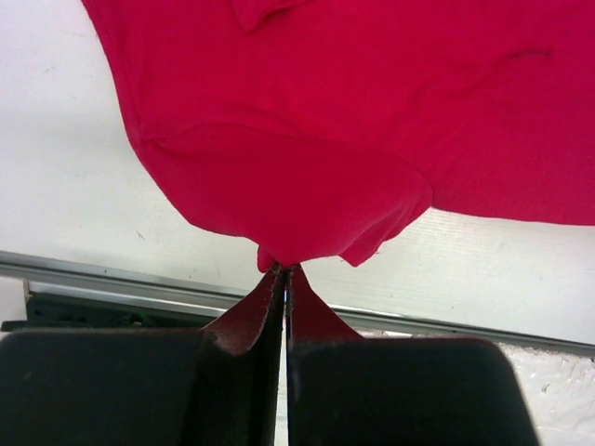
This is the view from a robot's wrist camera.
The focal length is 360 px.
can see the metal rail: Yes
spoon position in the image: Spoon not visible
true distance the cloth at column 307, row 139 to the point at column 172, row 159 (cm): 10.2
